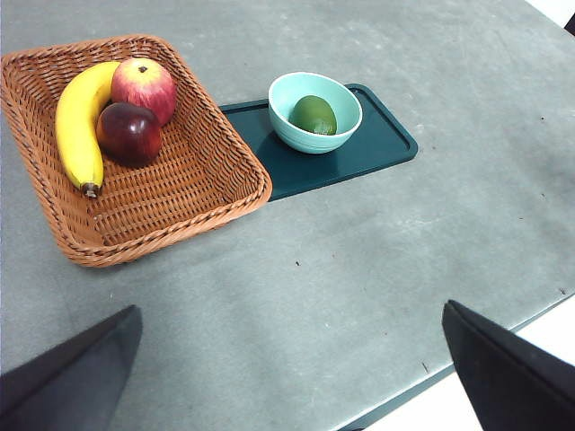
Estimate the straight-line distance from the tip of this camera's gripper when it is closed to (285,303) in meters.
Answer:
0.282

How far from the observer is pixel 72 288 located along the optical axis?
0.363 m

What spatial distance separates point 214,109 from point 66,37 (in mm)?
280

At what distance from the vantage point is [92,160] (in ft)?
1.297

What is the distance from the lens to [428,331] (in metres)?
0.415

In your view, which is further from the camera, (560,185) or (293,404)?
(560,185)

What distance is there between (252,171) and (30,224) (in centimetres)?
21.7

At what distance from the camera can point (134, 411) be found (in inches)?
12.52

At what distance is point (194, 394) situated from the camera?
0.334 meters

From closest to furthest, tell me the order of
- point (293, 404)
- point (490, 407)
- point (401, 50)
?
point (490, 407) → point (293, 404) → point (401, 50)

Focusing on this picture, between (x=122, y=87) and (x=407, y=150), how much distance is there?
37.0cm

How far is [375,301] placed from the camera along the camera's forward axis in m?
0.423

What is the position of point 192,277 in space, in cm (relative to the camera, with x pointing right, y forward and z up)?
(-9.8, 39.4, -5.9)

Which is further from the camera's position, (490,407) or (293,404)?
(293,404)

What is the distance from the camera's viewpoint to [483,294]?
18.05 inches

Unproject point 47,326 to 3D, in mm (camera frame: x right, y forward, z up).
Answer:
(-205, 340, -92)

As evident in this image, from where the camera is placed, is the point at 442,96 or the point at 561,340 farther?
the point at 442,96

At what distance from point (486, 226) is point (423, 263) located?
120mm

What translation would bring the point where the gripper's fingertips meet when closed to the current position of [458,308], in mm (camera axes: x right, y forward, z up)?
(44, -10, 4)

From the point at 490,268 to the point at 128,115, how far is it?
17.12 inches

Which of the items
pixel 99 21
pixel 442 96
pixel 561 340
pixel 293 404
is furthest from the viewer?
pixel 442 96

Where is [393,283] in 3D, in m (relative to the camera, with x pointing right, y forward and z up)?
(0.108, 0.440, -0.073)

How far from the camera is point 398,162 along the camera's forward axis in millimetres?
558

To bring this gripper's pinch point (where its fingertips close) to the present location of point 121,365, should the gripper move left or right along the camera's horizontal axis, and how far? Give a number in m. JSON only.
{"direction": "left", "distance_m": 0.047}

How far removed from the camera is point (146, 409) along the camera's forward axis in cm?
32.1

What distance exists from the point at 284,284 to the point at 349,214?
0.128m

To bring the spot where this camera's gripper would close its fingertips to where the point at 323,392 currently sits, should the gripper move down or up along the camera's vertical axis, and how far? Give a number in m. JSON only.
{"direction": "down", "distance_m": 0.125}
